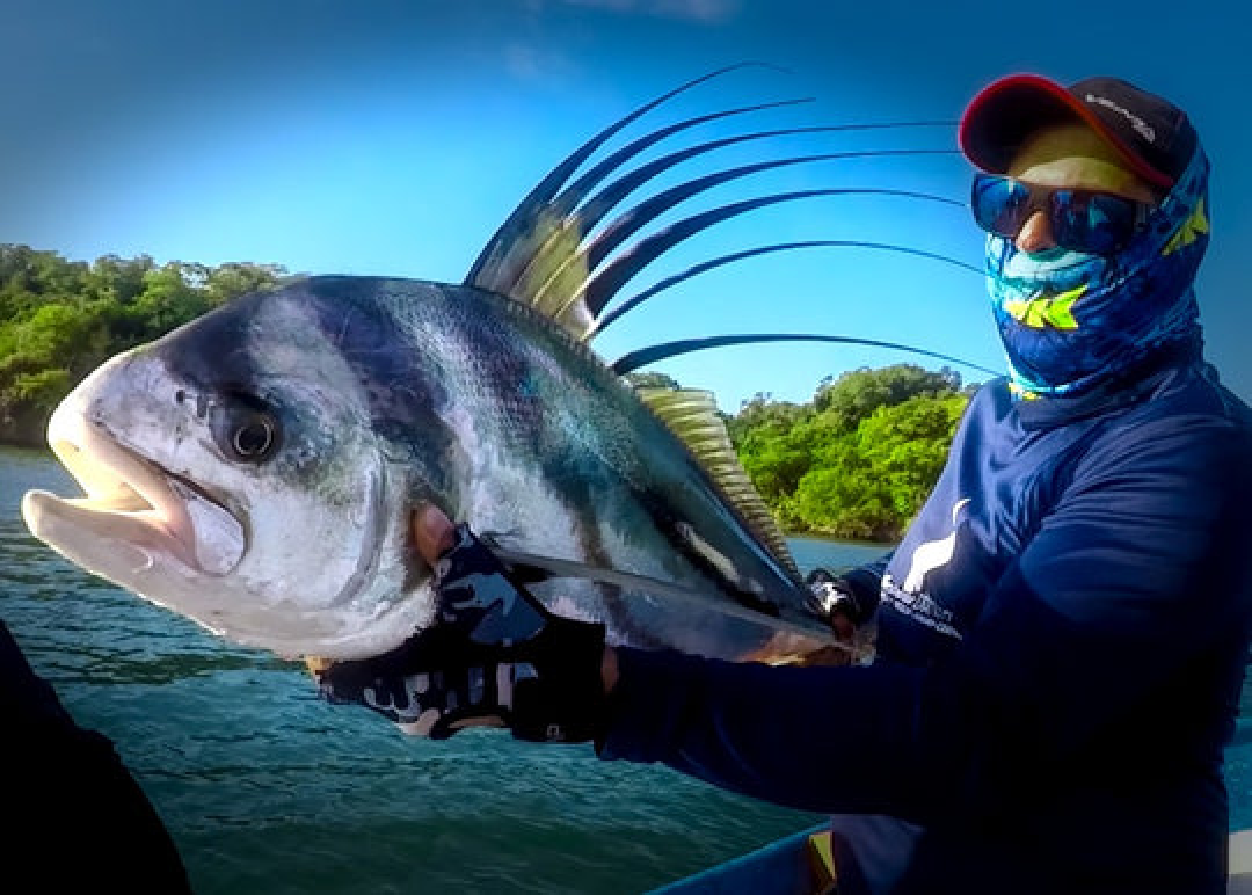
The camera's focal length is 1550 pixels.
gripper aperture needed for the camouflage glove at (483, 661)? Round it.

11 centimetres

Find which of the sunglasses at (1060, 209) and the roosterfish at (453, 427) lies farther from the camera.

the sunglasses

Estimate the distance from the camera to the red and black cap at (1090, 105). Round it.

117 centimetres

How much length does the sunglasses at (1060, 209) have? Round it.

13 centimetres

Please compute the straight-line distance between the roosterfish at (453, 427) and the camouflage glove at (483, 661). Round it.

16 centimetres

